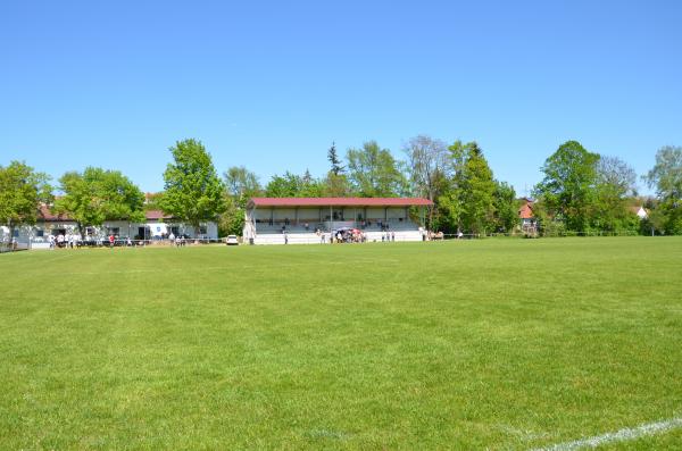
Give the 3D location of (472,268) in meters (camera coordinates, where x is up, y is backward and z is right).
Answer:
(-1.55, -19.67, 4.72)

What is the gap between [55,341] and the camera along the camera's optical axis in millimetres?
7922

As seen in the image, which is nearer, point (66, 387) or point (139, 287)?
point (66, 387)

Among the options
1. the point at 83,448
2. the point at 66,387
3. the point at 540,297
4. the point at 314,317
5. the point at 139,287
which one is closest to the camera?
the point at 83,448

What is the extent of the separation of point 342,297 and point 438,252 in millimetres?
22897

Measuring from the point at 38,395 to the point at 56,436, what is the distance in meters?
1.28

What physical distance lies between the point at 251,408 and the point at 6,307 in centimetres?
935

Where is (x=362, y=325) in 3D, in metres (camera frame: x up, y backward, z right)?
(-1.59, -8.70, 0.33)

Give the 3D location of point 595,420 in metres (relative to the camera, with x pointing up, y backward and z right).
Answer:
(-1.56, -4.36, 2.02)

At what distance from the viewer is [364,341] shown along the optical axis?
7.47m

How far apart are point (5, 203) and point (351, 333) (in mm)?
75083

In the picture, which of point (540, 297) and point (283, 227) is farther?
point (283, 227)

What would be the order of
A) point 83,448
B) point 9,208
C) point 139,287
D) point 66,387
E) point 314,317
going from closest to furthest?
point 83,448
point 66,387
point 314,317
point 139,287
point 9,208

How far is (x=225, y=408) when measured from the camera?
4867 mm

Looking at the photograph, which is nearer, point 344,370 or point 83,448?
point 83,448

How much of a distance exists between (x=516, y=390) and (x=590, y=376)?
3.06ft

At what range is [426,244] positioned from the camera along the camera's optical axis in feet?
179

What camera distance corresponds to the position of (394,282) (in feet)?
51.2

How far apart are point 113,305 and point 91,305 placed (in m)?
0.48

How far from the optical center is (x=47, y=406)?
5.03 meters

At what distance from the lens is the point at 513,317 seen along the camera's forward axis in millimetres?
9016

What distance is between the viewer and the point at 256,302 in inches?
459

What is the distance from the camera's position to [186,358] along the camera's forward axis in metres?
6.70
